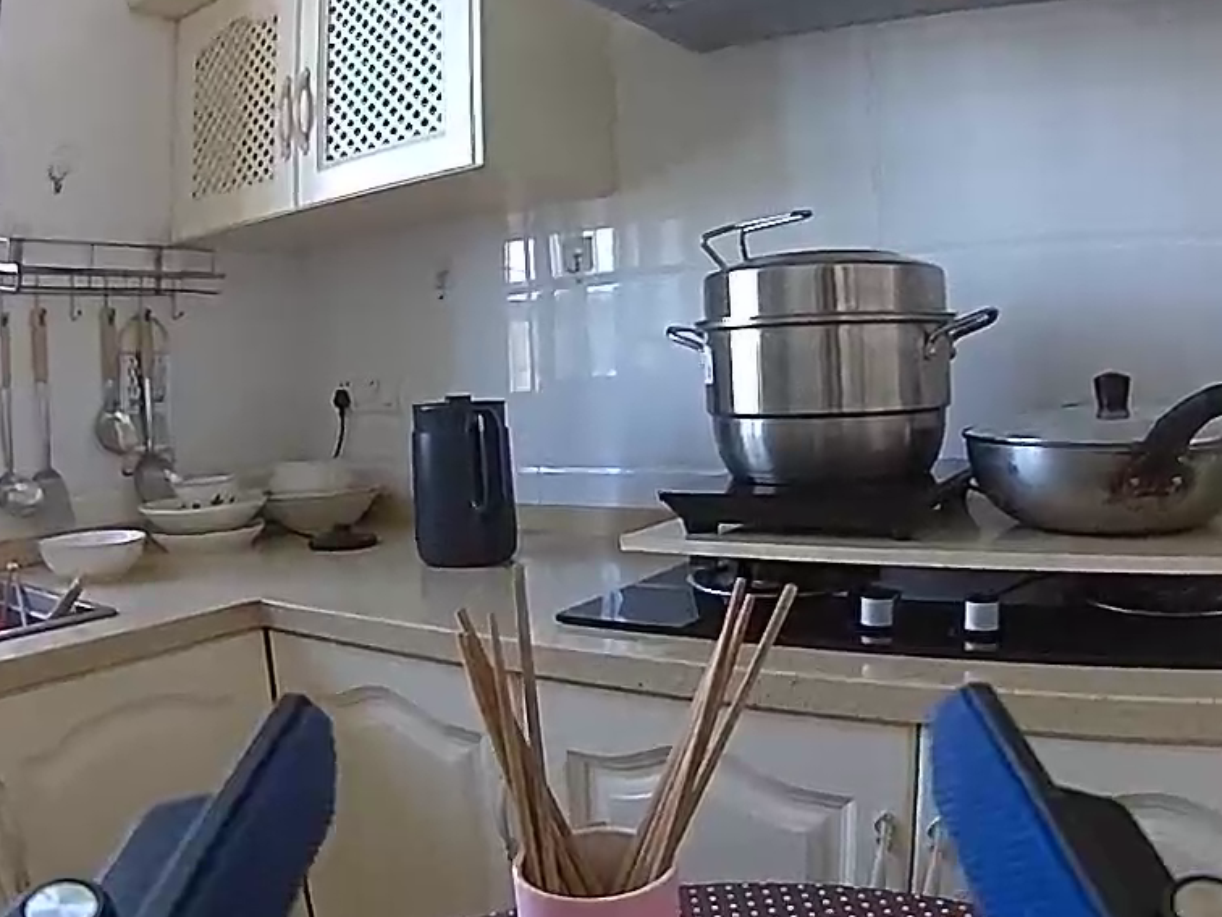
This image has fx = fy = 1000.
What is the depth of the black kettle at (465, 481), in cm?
139.0
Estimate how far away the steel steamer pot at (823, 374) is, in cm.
106.1
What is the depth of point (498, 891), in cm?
101.4
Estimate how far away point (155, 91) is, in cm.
156.6
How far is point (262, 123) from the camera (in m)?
1.48
